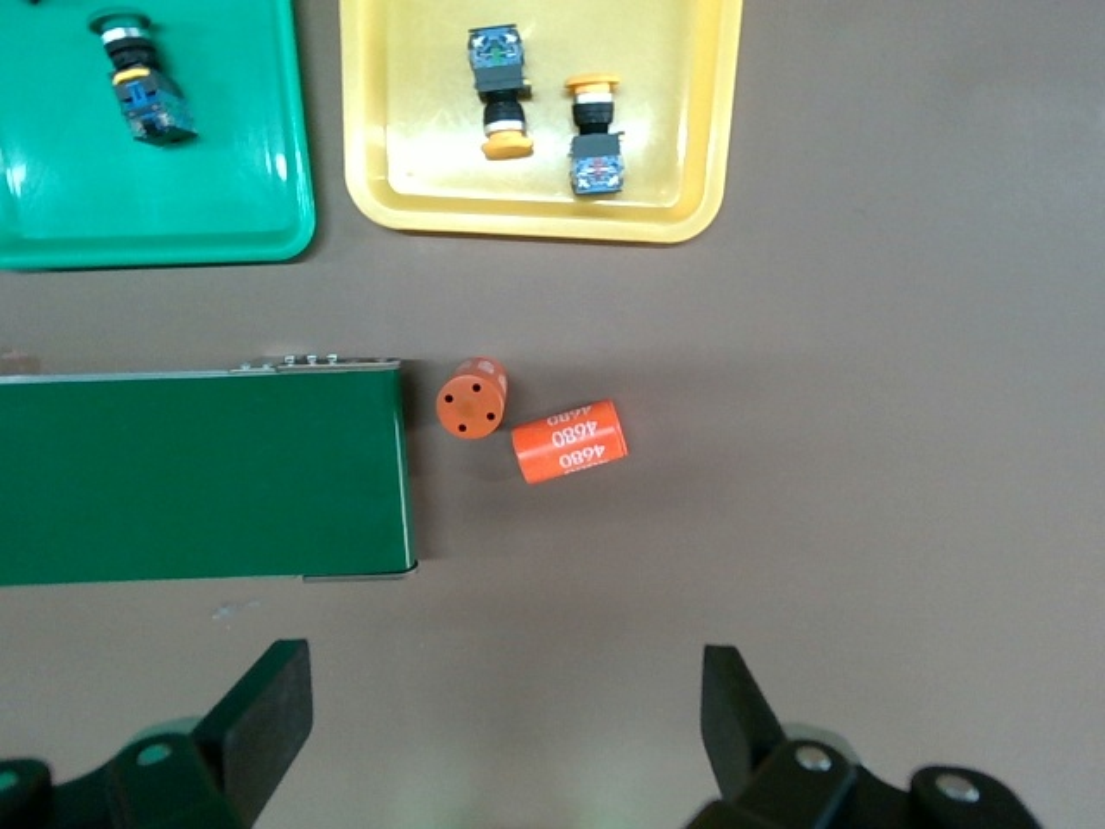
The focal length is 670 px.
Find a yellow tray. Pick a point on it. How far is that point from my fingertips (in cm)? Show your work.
Where the fingertips would meet: pixel (512, 660), depth ≈ 16.4 cm
Yellow tray: pixel (420, 173), depth ≈ 48.9 cm
Ahead = object depth − fingertip depth = 48.9 − 16.4 = 32.5 cm
Right of the fingertips ≈ -8.9 cm
Down from the fingertips ≈ -23.9 cm
Total distance = √(ahead² + right² + down²) = √(32.5² + (-8.9)² + (-23.9)²) = 41.3 cm
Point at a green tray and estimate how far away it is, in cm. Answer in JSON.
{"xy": [94, 197], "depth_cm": 48.6}
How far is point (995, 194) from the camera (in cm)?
50.3
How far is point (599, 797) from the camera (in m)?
0.630
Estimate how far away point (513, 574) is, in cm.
57.0
